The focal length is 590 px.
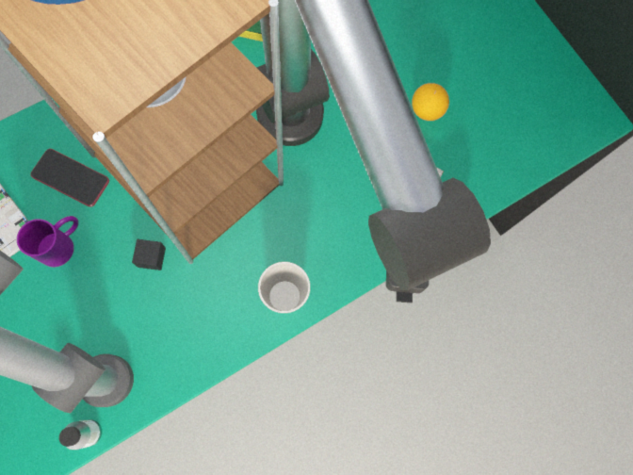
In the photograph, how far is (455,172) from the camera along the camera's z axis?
3.939 ft

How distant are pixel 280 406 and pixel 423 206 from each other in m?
1.35

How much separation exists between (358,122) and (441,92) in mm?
544

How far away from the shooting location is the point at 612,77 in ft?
4.04

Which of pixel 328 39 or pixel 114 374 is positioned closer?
pixel 328 39

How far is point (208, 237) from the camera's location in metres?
1.13

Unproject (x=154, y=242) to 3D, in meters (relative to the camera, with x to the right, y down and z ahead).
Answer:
(-0.300, 0.010, 1.089)

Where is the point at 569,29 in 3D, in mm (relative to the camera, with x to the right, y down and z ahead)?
(550, -451, 1270)

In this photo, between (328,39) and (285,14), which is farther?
(285,14)

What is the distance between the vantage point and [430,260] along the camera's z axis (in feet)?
2.25

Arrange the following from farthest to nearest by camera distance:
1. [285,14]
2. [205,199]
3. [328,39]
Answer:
1. [205,199]
2. [285,14]
3. [328,39]

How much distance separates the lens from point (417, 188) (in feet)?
2.26

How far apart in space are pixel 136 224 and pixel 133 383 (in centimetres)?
29.9

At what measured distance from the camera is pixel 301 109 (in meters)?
1.09

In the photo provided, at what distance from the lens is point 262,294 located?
1.03 m

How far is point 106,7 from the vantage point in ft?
2.05

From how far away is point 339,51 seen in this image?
67.3 centimetres

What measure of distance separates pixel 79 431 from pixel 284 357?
1.01 metres

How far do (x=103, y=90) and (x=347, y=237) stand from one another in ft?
2.10

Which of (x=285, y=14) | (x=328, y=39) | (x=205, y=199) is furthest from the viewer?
(x=205, y=199)

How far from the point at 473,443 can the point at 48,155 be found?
4.921ft

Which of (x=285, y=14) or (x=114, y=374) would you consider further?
(x=114, y=374)

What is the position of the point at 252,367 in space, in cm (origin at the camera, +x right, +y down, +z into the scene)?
(-20.6, 42.1, 191.1)
